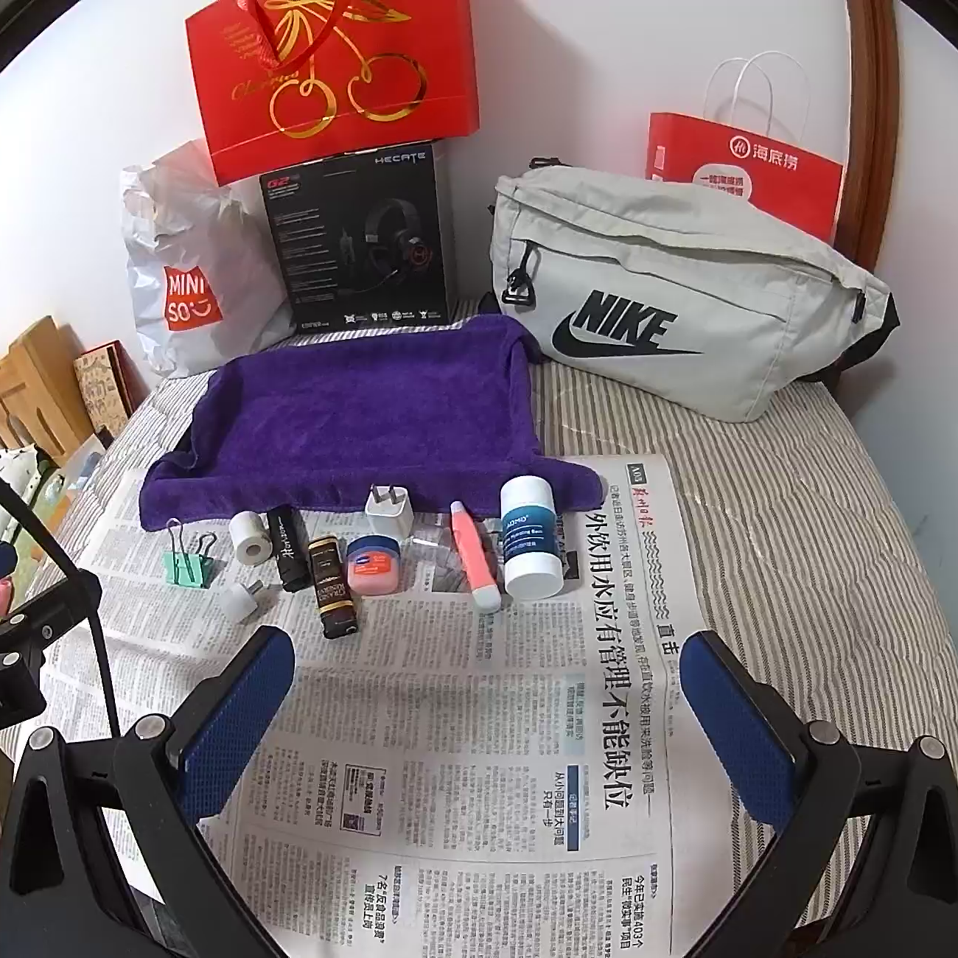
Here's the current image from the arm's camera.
Q: Does the right half of the photo contain less or more of the grey Nike bag located at (677, 290) than the left half?
A: More
Q: Shooting from very close at one fixed distance, which of the bottle located at (534, 573) or the grey Nike bag located at (677, 290) would need more photos stitched together to cover all of it?
A: The grey Nike bag
Q: Which half of the picture would contain the grey Nike bag located at (677, 290), right or left, after a flip that keeps the top and bottom edges where they are?
A: Left
